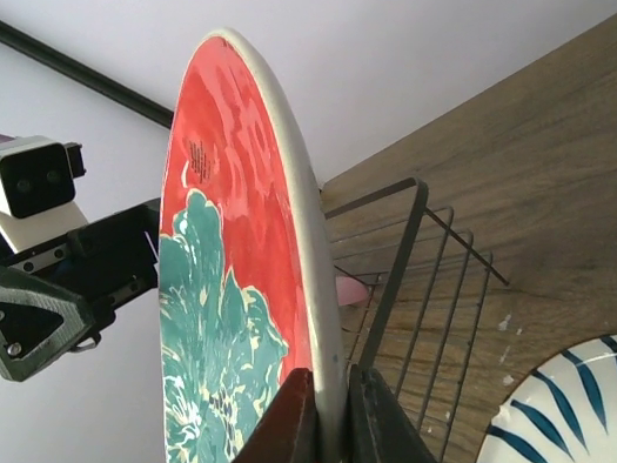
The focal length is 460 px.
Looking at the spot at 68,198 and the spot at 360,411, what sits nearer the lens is the spot at 360,411.
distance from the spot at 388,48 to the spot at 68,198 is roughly 39 cm
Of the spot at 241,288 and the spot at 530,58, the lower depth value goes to the spot at 241,288.
